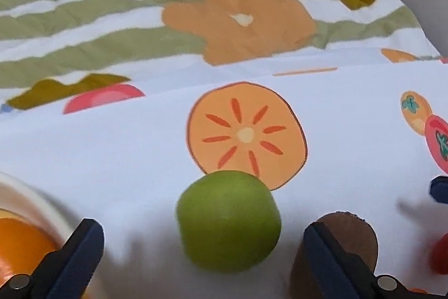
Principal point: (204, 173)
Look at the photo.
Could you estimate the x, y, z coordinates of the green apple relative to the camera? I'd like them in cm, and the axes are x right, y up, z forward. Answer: (1.0, -3.6, 12.4)
